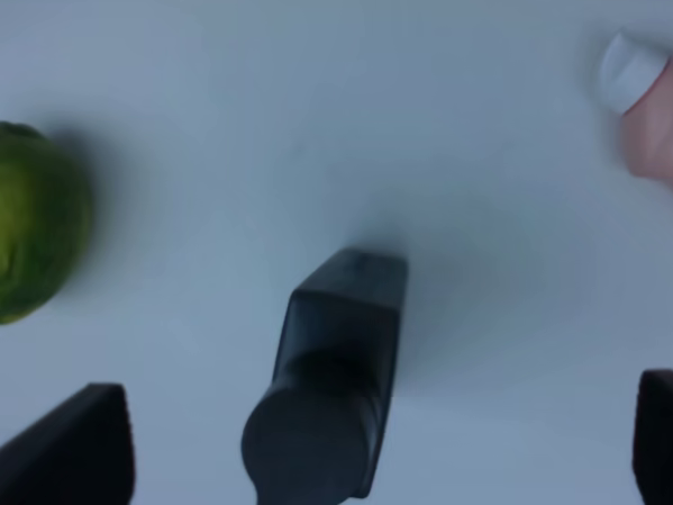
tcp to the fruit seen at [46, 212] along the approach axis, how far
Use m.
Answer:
Roughly 0.153 m ahead of the tips.
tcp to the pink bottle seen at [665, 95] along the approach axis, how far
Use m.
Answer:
Roughly 0.167 m ahead of the tips.
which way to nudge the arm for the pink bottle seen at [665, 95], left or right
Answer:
Right, that's it.
